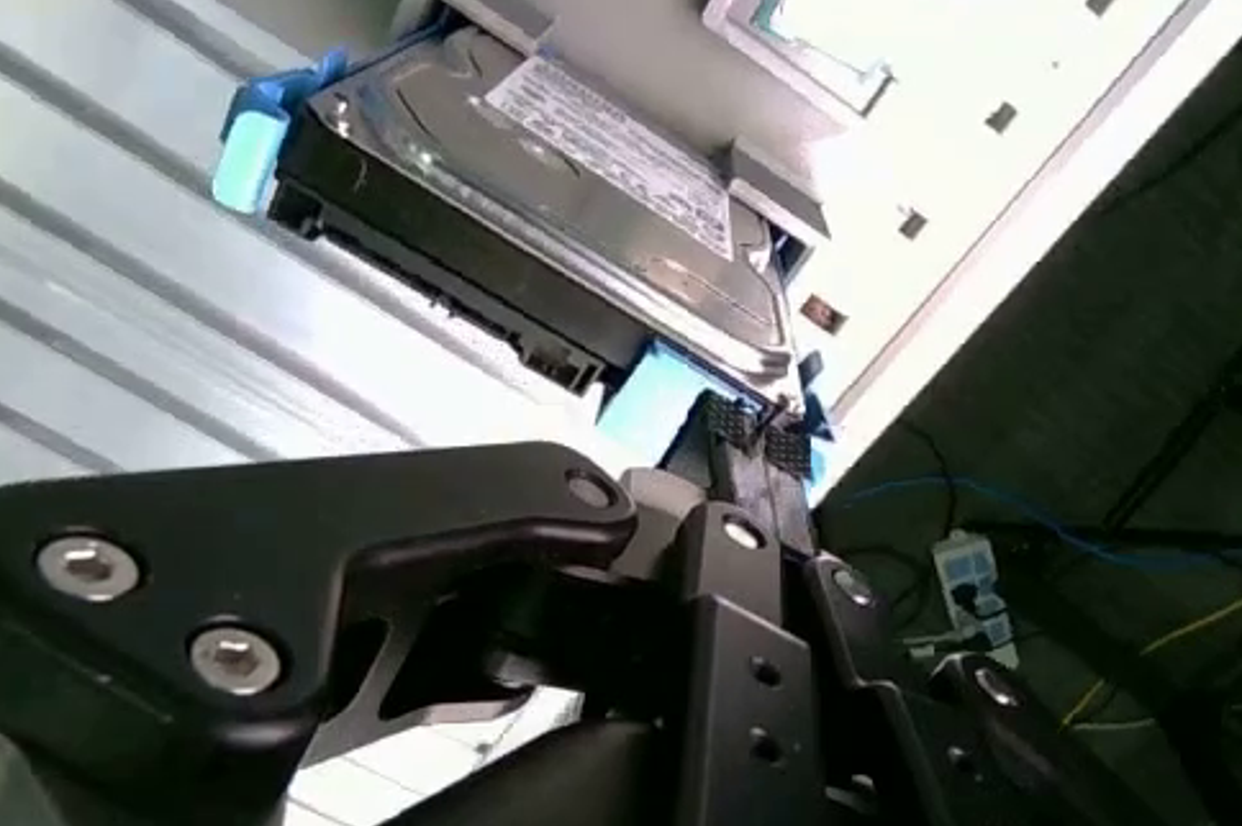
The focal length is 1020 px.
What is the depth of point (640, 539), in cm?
12.1
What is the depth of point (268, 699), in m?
0.069
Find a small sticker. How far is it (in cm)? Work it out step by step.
Location: (542, 98)
Opposite edges: (509, 75), (729, 222)
Apparent size = √((729 - 509)² + (222 - 75)²) = 265 px
Actual size ≈ 6.1 cm
Depth = focal length · actual size / apparent size = 1020 · 6.1 / 265 = 23.5 cm
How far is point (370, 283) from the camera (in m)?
0.332
